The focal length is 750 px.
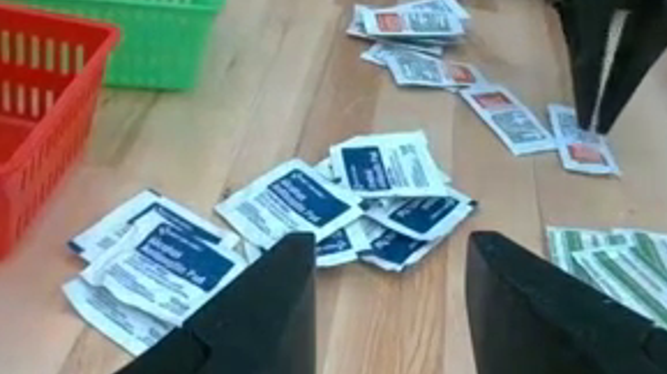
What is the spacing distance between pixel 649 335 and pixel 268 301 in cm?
3.9

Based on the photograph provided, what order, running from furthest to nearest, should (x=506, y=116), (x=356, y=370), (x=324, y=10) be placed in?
(x=324, y=10)
(x=506, y=116)
(x=356, y=370)

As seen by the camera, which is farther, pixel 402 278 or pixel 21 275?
pixel 402 278

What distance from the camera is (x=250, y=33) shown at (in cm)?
46.9

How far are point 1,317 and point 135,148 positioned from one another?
0.370ft

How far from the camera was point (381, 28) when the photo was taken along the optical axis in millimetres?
491

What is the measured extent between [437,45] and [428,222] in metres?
0.19

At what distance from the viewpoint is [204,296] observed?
28.9 centimetres

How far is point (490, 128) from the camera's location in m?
0.42

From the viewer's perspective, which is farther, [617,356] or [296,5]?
[296,5]

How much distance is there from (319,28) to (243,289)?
0.42 m

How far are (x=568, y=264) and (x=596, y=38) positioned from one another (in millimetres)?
129

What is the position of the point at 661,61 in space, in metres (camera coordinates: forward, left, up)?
(0.526, -0.232, 0.090)

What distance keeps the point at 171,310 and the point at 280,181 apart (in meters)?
0.09

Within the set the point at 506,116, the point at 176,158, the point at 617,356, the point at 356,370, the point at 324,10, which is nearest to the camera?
the point at 617,356

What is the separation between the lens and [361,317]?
0.30 meters

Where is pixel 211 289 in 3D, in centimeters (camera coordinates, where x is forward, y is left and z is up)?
(29.2, 4.7, -3.9)

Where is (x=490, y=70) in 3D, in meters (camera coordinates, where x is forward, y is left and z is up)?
(0.478, -0.101, 0.075)

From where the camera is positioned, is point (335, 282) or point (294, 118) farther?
point (294, 118)

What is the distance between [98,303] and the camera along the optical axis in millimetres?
280

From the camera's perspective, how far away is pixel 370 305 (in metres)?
0.30

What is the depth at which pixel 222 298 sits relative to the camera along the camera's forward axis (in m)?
0.08

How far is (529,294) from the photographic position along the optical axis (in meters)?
0.08
